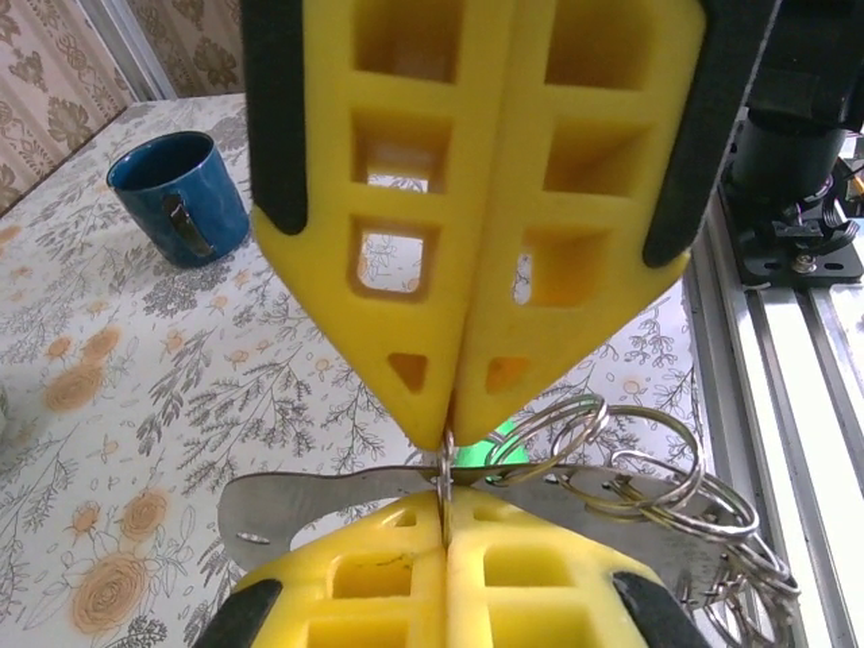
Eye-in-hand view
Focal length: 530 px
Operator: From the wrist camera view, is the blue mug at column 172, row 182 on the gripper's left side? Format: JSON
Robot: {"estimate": true}
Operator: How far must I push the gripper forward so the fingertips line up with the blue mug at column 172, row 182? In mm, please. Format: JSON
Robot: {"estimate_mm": 333}
